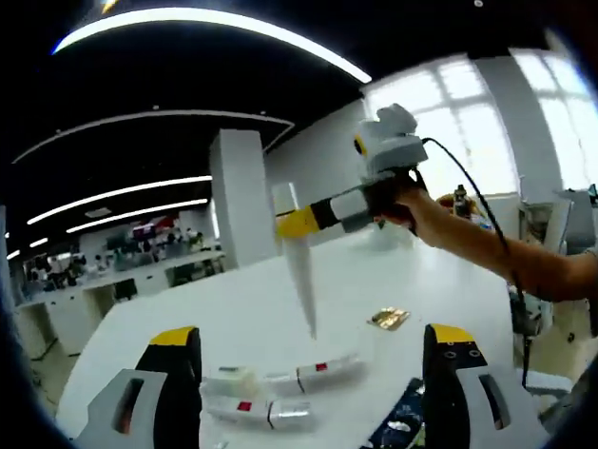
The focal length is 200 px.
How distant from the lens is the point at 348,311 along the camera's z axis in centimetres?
38.5

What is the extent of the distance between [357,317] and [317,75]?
2.80 metres

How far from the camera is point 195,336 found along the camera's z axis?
8.6 centimetres

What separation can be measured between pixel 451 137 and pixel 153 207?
19.889 feet

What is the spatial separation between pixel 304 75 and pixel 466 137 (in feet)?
6.85

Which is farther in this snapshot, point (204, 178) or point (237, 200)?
point (204, 178)

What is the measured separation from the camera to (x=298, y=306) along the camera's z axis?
46.3 cm

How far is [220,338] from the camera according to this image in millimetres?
347

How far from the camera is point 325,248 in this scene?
1.25m

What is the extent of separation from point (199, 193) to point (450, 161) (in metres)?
5.47

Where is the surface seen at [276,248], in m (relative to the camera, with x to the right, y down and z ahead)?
(-0.359, 0.378, 3.133)

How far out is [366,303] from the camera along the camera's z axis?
399 millimetres

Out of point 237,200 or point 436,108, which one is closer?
point 436,108

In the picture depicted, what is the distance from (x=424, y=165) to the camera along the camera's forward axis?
1.94 meters

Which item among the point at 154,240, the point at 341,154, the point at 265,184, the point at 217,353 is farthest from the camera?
the point at 154,240

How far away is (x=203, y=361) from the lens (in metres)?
0.26

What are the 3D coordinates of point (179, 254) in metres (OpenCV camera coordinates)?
(-2.330, 0.545, 3.384)

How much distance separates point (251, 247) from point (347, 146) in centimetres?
202.9

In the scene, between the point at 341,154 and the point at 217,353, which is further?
the point at 341,154

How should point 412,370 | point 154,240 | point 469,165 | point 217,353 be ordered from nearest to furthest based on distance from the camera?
point 412,370 → point 217,353 → point 469,165 → point 154,240

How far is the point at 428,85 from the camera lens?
1614 millimetres

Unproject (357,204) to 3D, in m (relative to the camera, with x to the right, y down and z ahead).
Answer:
(0.054, -0.019, 0.179)

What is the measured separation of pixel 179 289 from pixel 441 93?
116.90 inches
